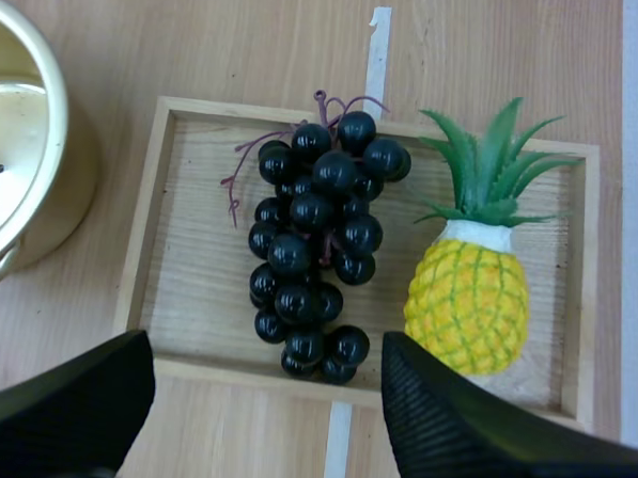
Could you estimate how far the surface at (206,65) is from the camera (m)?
0.278 metres.
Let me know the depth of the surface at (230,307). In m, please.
0.246 metres.
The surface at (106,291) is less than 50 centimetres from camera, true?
Yes.
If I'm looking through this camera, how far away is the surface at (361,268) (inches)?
8.3 inches.
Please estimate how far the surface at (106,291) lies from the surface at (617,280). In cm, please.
31.3 centimetres.
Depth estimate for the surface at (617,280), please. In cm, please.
24.9 centimetres.
